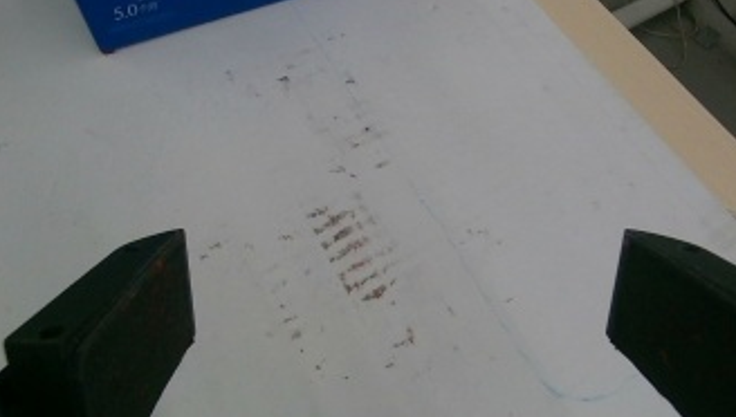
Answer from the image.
Input: In this picture, how far from the camera is the point at (622, 158)?
Output: 37.6 cm
Input: The point at (730, 3) is less than 220 cm from camera, true? (yes/no)
Output: Yes
Input: Where along the depth axis is the point at (310, 371), counting from the camera?
Output: 27.5 cm
Input: Is the point at (485, 153) in front of the point at (173, 332), as seen from the camera? (yes/no)
Output: No
Input: What depth does the camera see the point at (660, 97) at?
Output: 42.3 cm
Input: How far off is the point at (629, 373) from whoever took this picture?
Output: 29.8 cm
Input: How long would a straight line from the point at (660, 97) to the point at (730, 3) be?
Output: 154.8 cm
